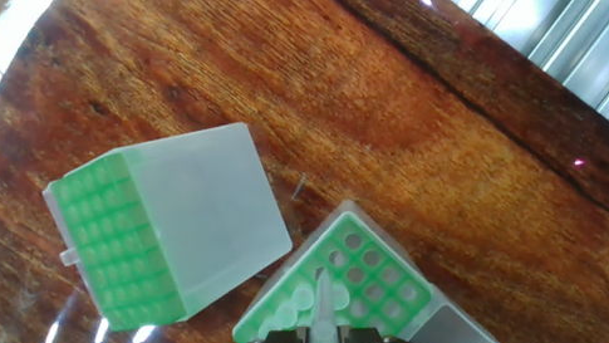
Guess how far the spot at pixel x=127, y=81 is from the lens. Report lengths in cm. Just the number.
=> 53.2
From this vantage point, how far off is the spot at pixel x=595, y=171 (cm)? Just the number.
=> 50.7
distance camera the spot at pixel x=603, y=39
Report lengths in cm. Just the number.
=> 50.0
How far away from the viewer does the spot at pixel x=143, y=76 sit (cm)? Just the number.
=> 53.0
How far are the spot at pixel x=229, y=6 and the spot at pixel x=603, y=39 from each other (cm)? Just the number.
=> 33.7
Quick sanity check: the spot at pixel x=515, y=221 more than 100 centimeters out from the camera? Write 1 for yes and 0 for no.
=> 0
In this photo, does the spot at pixel x=525, y=305 lie less than 97 centimeters from the point the shot was taken from? Write 1 for yes and 0 for no.
=> 1
Depth to the spot at pixel x=229, y=6, please. Report lengths in cm. Just the number.
=> 52.0
